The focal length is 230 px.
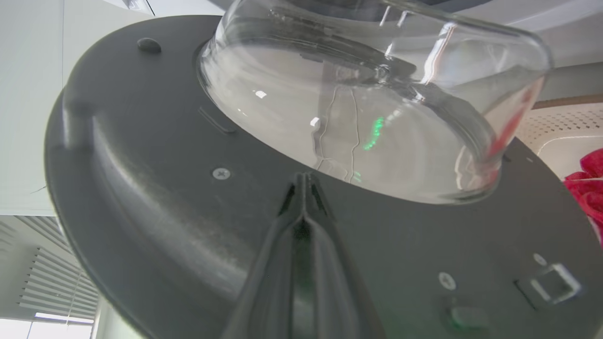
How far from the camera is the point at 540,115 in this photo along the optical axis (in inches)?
15.23

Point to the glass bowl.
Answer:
(358, 103)

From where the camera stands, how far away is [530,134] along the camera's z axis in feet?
1.463

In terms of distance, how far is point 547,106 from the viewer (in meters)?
0.349
